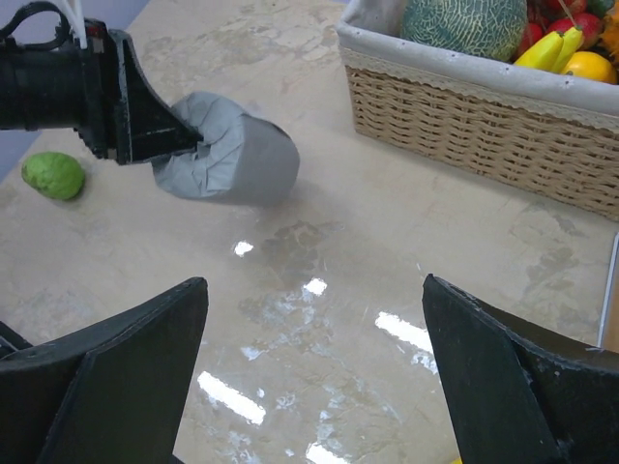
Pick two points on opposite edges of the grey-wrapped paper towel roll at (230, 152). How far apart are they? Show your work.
Real span ≈ 8.5 cm
Opposite edges: (212, 200), (246, 111)
Span in pixels = √((246 − 212)² + (200 − 111)²) = 95 px
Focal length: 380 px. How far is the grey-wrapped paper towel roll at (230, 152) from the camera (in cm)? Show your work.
Distance from the camera = focal length × real span / span in pixels = 380 × 8.5 / 95 = 34.0 cm
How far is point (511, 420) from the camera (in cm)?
8.1
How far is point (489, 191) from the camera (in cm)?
47.3
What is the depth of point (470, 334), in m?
0.10
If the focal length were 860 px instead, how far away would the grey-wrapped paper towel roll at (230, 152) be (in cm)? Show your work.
Distance from the camera = focal length × real span / span in pixels = 860 × 8.5 / 95 = 76.9 cm
